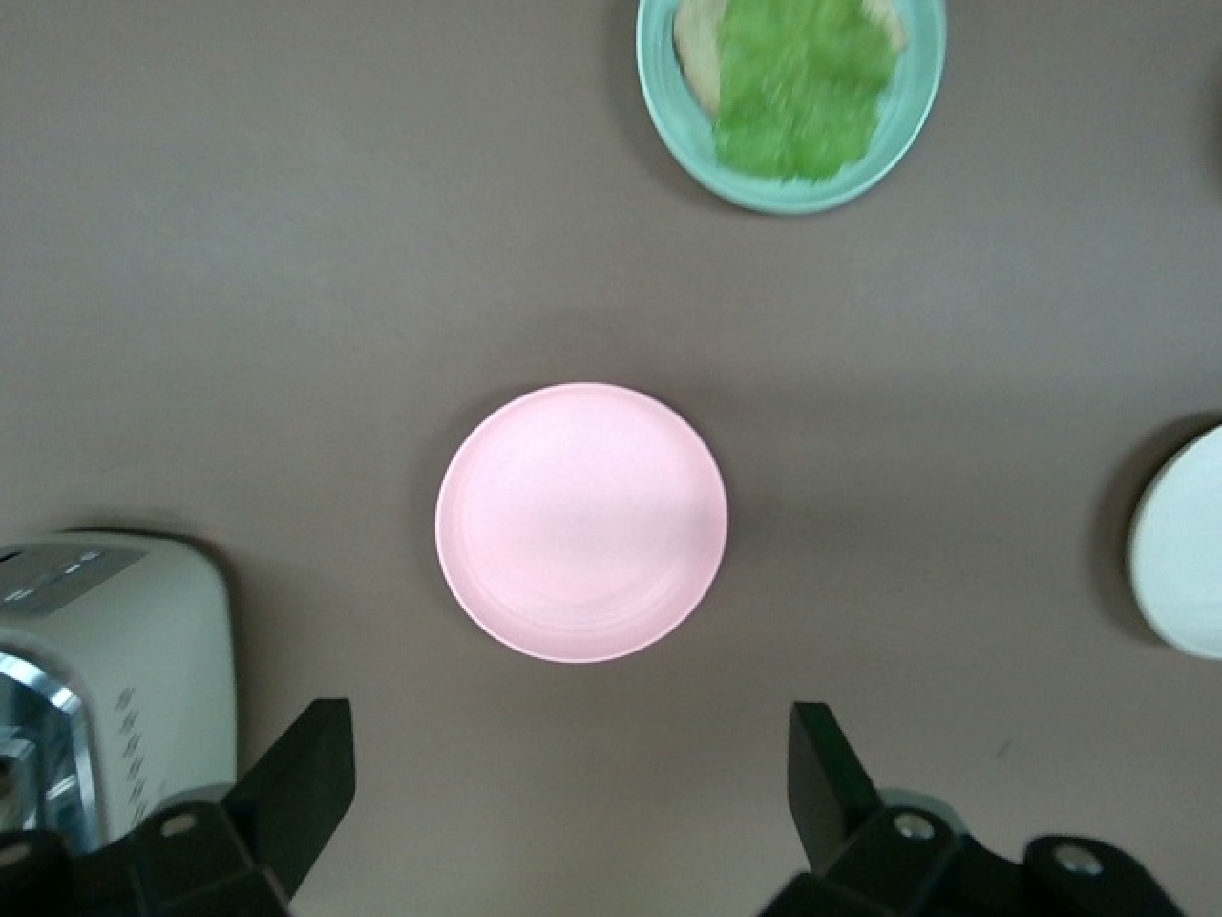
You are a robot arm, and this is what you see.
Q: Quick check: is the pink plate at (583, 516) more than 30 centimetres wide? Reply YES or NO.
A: NO.
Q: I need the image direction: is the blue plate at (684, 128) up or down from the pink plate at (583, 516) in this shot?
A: Up.
